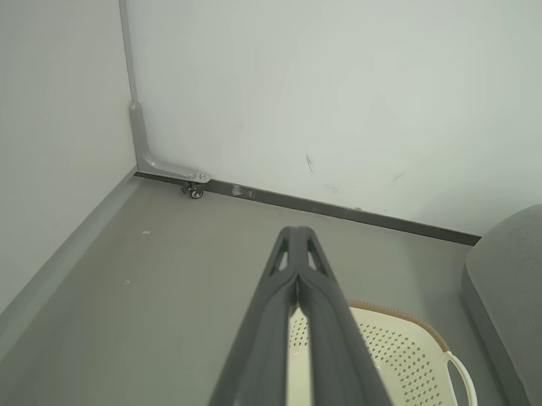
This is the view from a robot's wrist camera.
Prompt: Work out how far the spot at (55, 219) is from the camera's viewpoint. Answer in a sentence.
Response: Along the camera's viewing axis, the spot at (55, 219) is 62.0cm out.

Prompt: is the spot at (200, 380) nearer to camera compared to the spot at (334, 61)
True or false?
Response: true

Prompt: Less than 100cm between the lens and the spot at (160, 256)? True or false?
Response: true

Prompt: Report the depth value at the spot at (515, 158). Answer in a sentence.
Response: The estimated depth of the spot at (515, 158) from the camera is 73.5cm.

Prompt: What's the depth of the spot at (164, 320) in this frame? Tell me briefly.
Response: The camera depth at the spot at (164, 320) is 61.0cm.

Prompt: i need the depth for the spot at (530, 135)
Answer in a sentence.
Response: The distance between the lens and the spot at (530, 135) is 68.8cm.

